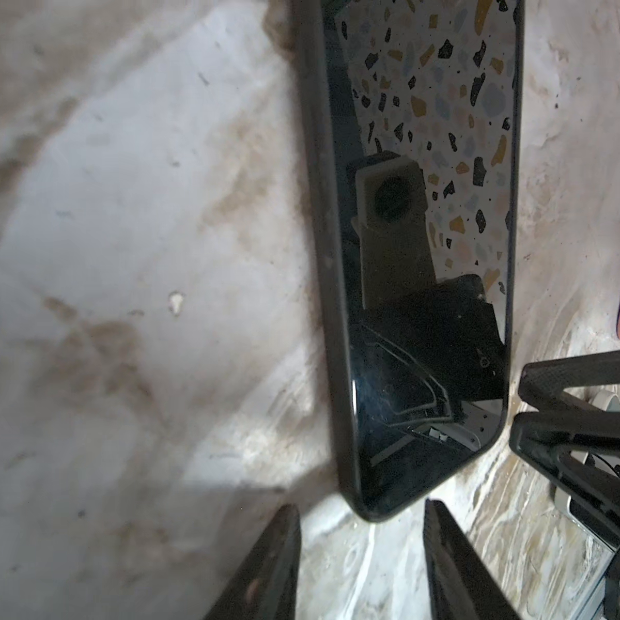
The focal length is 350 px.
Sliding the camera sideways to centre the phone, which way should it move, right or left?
Right.
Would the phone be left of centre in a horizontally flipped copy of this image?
Yes.
